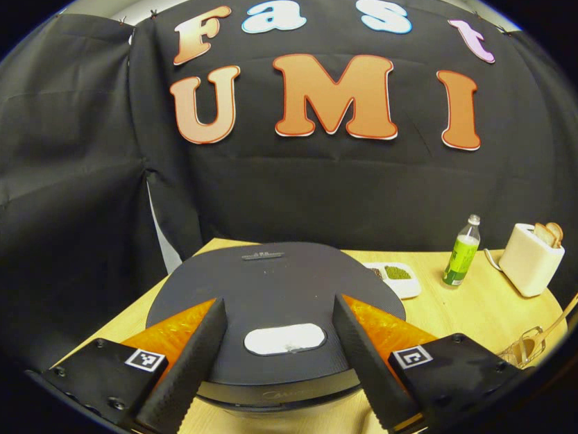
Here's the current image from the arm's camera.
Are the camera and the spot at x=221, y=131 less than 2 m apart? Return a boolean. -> True
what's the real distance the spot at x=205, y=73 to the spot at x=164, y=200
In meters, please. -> About 0.653 m.
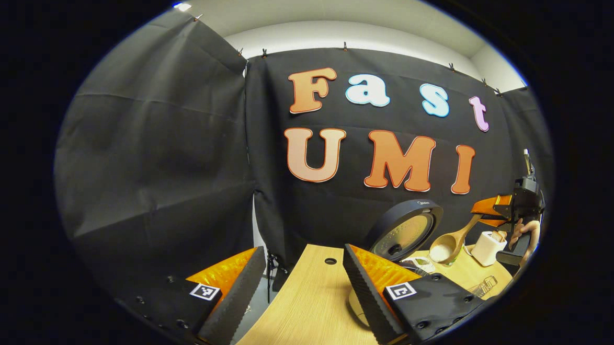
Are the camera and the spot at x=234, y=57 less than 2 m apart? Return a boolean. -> True
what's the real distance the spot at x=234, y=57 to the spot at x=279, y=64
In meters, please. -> About 0.300 m.
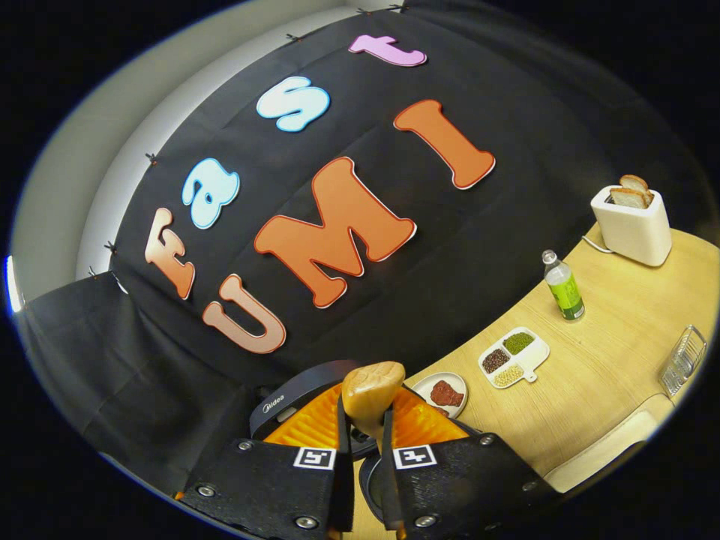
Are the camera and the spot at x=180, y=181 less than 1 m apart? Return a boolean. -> True
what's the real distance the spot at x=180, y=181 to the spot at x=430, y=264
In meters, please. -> About 0.894 m.
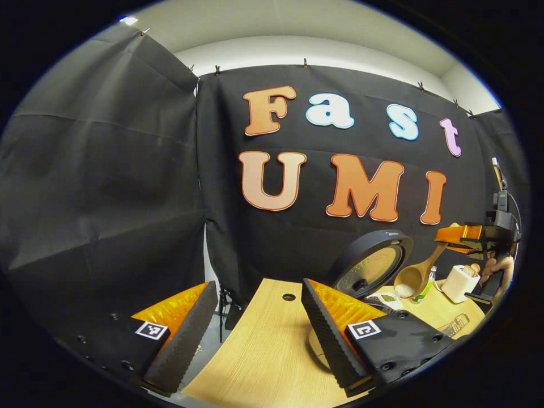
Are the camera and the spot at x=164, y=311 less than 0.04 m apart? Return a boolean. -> False
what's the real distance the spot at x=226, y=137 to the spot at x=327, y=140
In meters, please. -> About 0.532 m.
